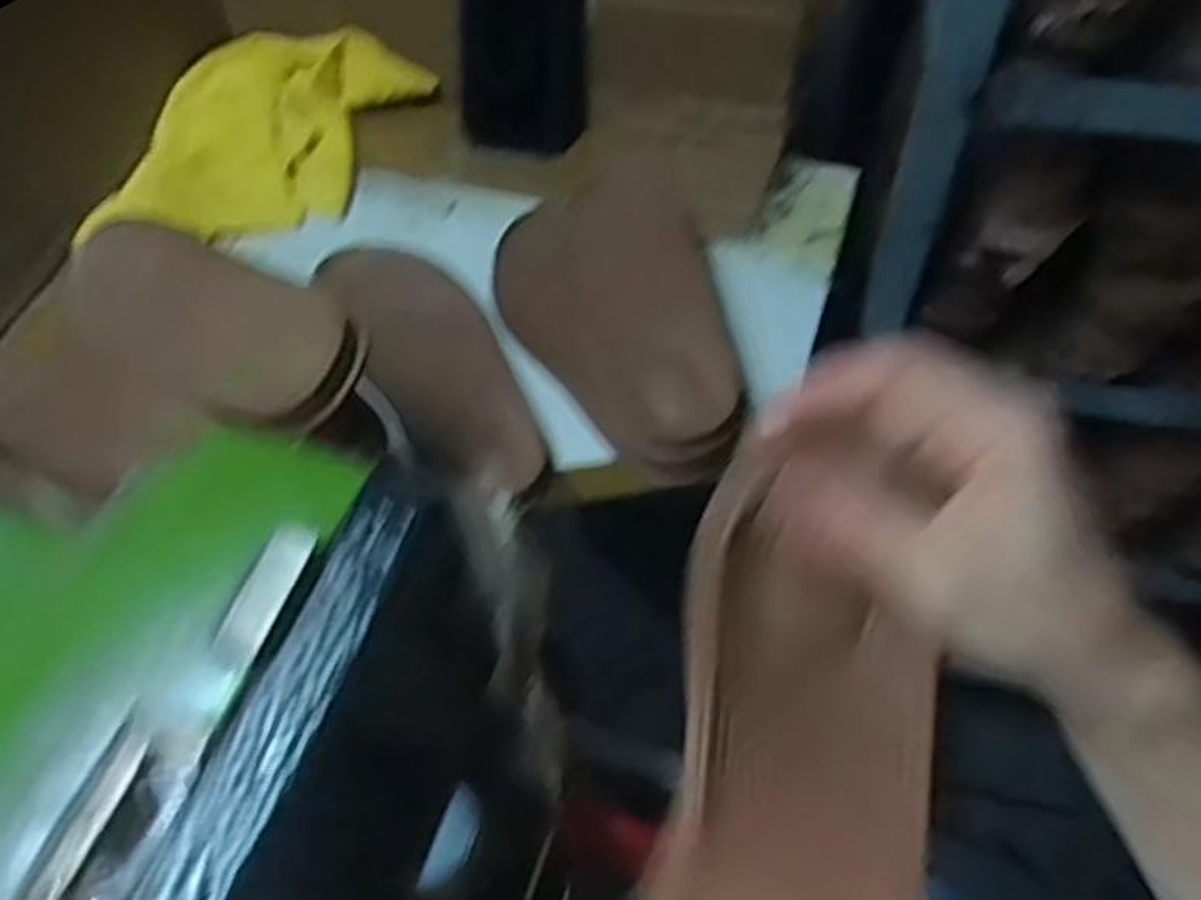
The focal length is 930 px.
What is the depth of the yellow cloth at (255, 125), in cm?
70.7
